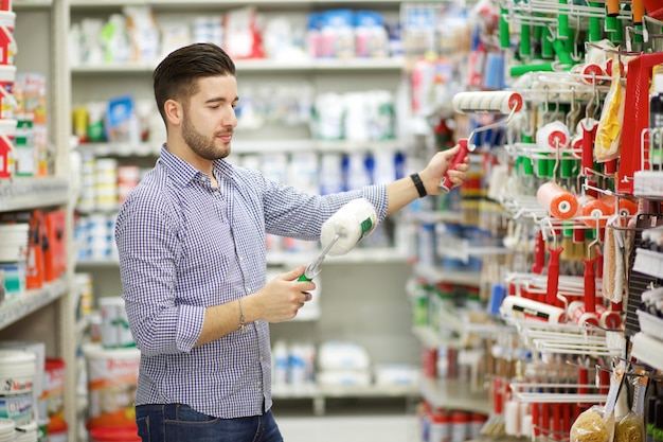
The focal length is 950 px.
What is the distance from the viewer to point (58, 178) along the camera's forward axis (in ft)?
12.7

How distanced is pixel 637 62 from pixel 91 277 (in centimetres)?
496

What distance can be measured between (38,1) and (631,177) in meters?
2.84

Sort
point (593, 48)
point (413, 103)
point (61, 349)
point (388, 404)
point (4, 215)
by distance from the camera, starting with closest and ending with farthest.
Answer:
point (593, 48), point (4, 215), point (61, 349), point (413, 103), point (388, 404)

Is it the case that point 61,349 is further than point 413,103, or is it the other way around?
point 413,103

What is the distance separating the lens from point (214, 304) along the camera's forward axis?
7.76 feet

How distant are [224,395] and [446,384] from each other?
8.37ft

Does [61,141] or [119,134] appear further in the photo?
[119,134]

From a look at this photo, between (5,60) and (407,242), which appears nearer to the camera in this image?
(5,60)

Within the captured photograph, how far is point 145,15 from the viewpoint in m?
5.88

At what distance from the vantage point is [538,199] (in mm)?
2275

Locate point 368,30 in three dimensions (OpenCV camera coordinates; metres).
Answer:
(0.23, -1.20, 5.99)

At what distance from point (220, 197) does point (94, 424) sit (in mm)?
1948

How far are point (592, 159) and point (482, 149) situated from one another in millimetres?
1782

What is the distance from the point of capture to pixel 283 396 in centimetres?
595

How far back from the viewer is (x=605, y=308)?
7.25 feet

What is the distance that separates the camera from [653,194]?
5.22 ft

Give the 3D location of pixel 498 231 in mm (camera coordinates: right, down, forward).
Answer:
(666, 42, 3785)

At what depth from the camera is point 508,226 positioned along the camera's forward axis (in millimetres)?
3055

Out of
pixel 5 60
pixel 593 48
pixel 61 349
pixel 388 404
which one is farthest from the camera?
pixel 388 404

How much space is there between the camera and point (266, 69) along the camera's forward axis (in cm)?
614

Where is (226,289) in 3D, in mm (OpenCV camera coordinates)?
(-265, 173, 2387)

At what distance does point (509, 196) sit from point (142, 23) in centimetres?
380
